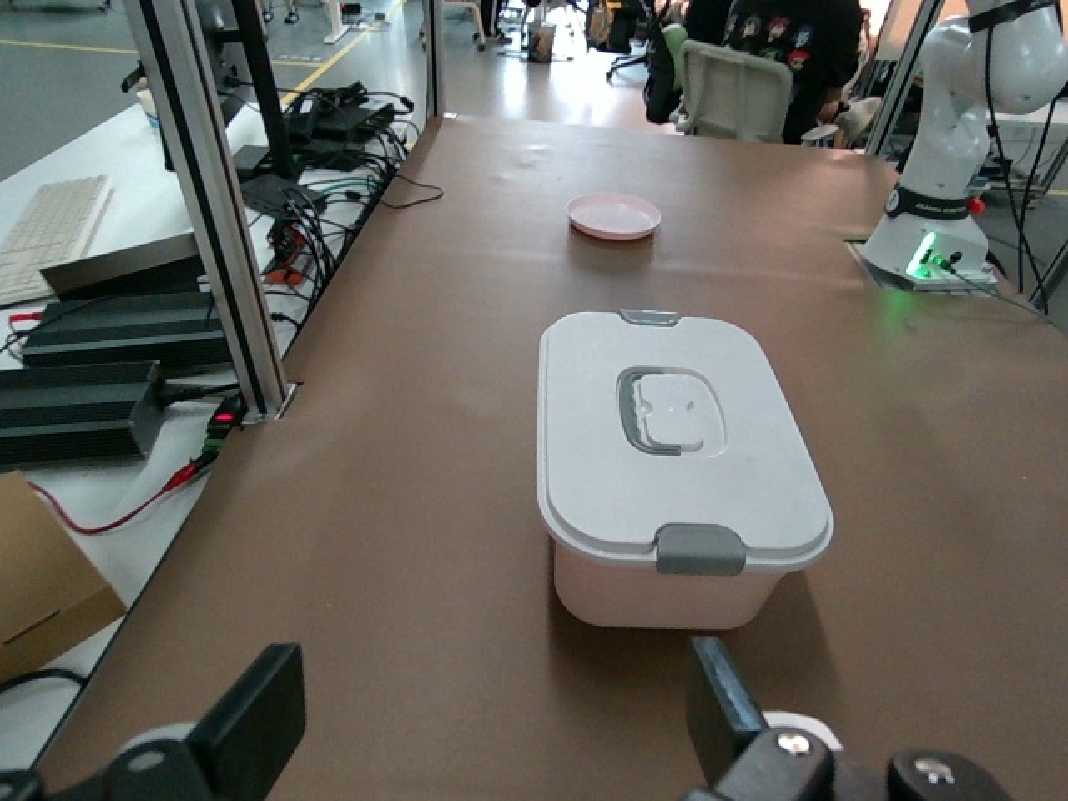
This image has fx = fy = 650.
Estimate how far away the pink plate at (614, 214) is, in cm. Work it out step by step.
Actual size ≈ 18.0 cm
Opposite edges: (569, 216), (659, 216)
Size in pixels = 659 − 569 = 90 px
Depth = focal length × actual size ÷ size in pixels = 650 × 18.0 ÷ 90 = 130.0 cm
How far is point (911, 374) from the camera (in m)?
0.934
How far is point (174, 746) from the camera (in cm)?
10.7
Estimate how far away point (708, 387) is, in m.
0.616
